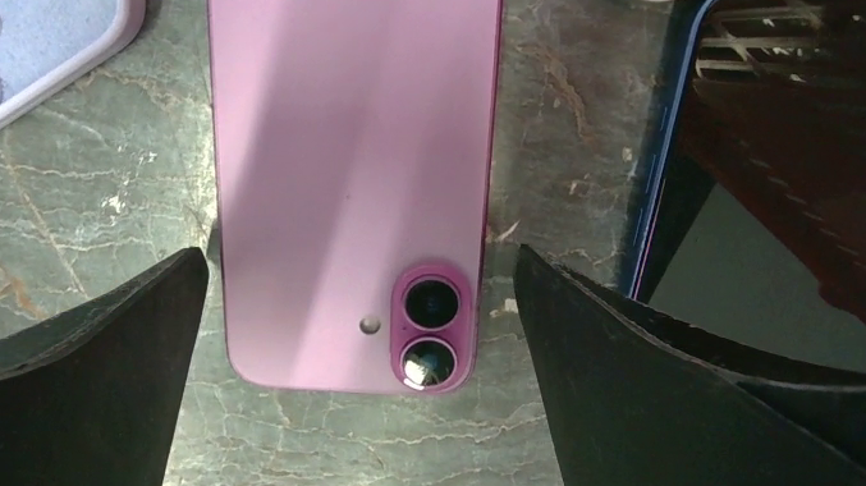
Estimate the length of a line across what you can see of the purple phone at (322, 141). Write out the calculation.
Real size ≈ 6.9 cm
Opposite edges: (216, 141), (490, 141)
Apparent size = 490 - 216 = 274 px
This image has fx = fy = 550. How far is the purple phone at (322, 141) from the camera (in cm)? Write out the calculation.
Distance from the camera = focal length × real size / apparent size = 550 × 6.9 / 274 = 13.9 cm
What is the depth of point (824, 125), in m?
0.130
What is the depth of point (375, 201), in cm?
14.5
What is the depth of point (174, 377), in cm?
12.4
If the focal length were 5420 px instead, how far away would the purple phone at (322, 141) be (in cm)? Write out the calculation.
Distance from the camera = focal length × real size / apparent size = 5420 × 6.9 / 274 = 136.5 cm
